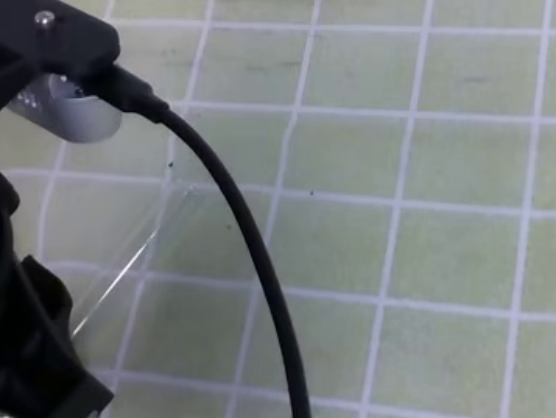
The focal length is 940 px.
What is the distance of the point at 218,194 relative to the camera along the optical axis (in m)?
0.373

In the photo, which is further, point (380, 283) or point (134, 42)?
point (134, 42)

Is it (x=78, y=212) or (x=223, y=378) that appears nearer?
(x=223, y=378)

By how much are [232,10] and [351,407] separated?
0.180 meters

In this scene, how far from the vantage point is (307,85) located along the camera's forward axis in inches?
15.14

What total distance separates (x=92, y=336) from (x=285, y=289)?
0.249 feet

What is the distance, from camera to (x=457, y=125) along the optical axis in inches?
14.20

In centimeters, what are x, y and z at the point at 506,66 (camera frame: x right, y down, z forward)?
(8.9, -5.5, 36.6)

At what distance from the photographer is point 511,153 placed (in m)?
0.350

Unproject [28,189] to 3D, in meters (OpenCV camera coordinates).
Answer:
(-0.102, -0.008, 0.396)

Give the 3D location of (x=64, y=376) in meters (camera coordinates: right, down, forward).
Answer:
(-0.061, 0.048, 0.274)

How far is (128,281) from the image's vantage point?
367mm

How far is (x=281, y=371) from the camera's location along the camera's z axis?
337 millimetres

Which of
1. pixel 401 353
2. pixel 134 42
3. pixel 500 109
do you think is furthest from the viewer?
pixel 134 42

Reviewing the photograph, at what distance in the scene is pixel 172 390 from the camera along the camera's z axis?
344mm

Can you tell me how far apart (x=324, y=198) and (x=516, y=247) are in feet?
0.244

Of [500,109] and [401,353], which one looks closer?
[401,353]

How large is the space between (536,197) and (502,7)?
8.4 centimetres

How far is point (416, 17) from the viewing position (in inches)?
15.19

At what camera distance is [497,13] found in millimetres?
377

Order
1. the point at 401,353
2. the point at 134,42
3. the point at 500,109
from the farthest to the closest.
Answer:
the point at 134,42 → the point at 500,109 → the point at 401,353

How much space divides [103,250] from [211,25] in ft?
0.353

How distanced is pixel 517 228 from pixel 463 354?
5.1 centimetres
